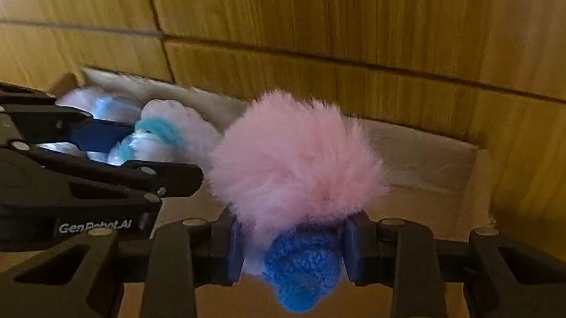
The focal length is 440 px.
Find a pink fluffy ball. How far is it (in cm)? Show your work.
Location: (291, 164)
Edges: (227, 202), (360, 125)
Size in the image = √((360 - 227)² + (202 - 125)²) = 154 px
Physical size ≈ 4.6 cm
Distance from the camera = focal length × physical size / size in the image = 440 × 4.6 / 154 = 13.1 cm
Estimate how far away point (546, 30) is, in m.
0.155
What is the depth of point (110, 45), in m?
0.250
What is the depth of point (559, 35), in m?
0.154
